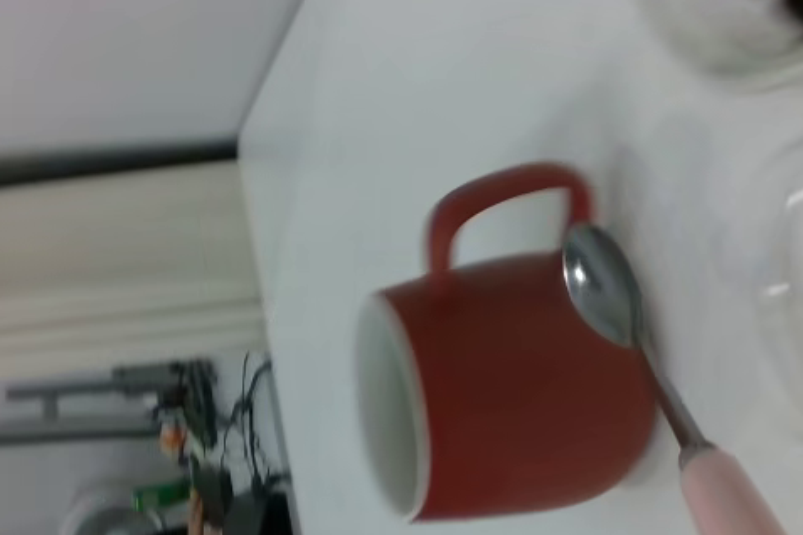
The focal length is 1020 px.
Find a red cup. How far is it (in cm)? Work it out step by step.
Position in the image: (500, 409)
Edge pixels: (441, 200), (536, 508)
Size in the image = sqrt((536 - 441)**2 + (508 - 200)**2) = 322 px
True size ~ 10.8 cm
Depth = focal length * true size / size in the image = 1020 * 10.8 / 322 = 34.2 cm
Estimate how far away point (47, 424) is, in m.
1.748
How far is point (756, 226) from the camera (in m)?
0.291
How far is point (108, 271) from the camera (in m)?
0.915
